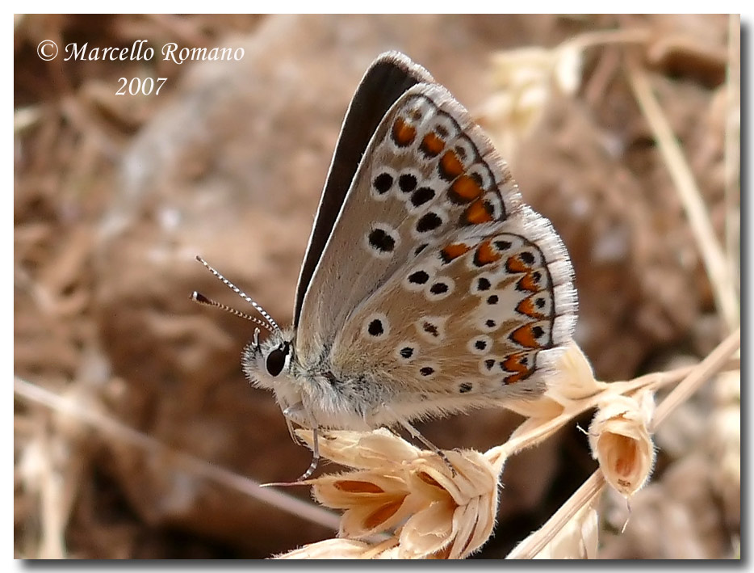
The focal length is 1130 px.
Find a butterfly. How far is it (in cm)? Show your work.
Pixel: (417, 271)
Opposite edges: (385, 423), (450, 94)
Apparent size = sqrt((450 - 385)**2 + (423 - 94)**2) = 335 px
Real size ~ 1.6 cm
Distance = focal length * real size / apparent size = 1130 * 1.6 / 335 = 5.4 cm
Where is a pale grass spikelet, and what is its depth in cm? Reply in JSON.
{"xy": [405, 498], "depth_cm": 5.0}
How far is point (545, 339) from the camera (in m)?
0.052
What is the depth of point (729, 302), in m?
0.079
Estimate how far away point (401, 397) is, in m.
0.057
